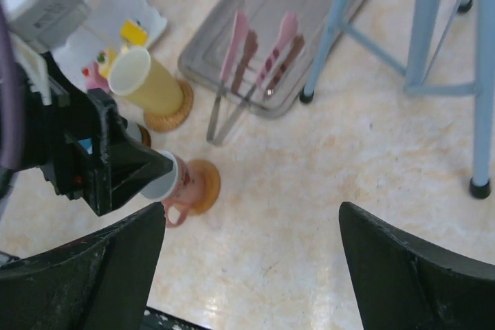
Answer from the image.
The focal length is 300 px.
Q1. How far does the hand need to go straight ahead to be even with the brown coaster at pixel (163,124)? Report lengths in inches. Just the number.
A1. 12.7

Q2. Lateral offset, tool tip to the brown coaster at pixel (163,124)? Report lengths in inches. Just the number. Count right as positive.
A2. -6.6

